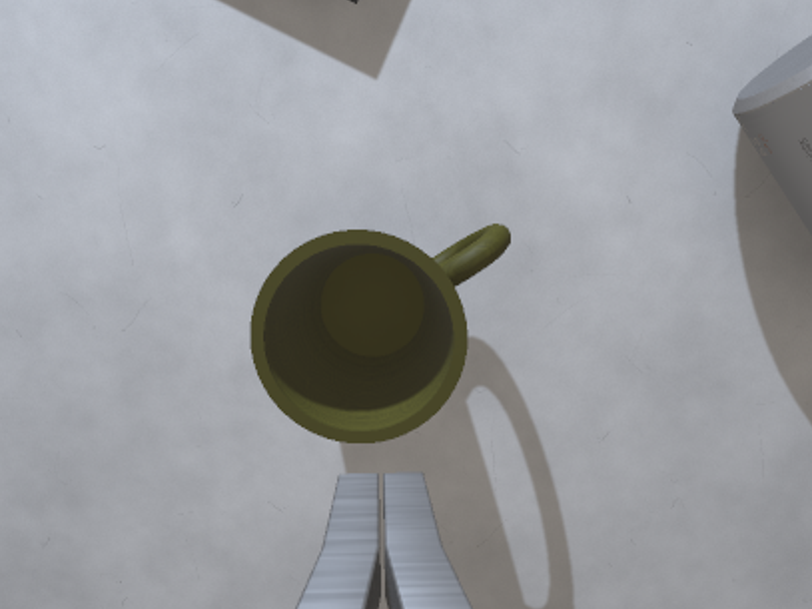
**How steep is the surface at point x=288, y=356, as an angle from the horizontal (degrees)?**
roughly 89°

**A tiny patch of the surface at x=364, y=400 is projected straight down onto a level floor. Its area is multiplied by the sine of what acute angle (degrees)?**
roughly 2°

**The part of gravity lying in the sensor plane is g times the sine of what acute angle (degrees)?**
roughly 7°

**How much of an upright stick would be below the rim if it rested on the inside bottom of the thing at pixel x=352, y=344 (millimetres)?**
roughly 92mm

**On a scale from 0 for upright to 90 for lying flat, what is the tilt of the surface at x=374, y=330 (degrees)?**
roughly 90°

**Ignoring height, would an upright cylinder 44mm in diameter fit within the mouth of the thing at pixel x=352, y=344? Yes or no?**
yes

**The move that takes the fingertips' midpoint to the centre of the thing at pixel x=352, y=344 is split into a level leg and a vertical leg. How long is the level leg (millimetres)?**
roughly 24mm

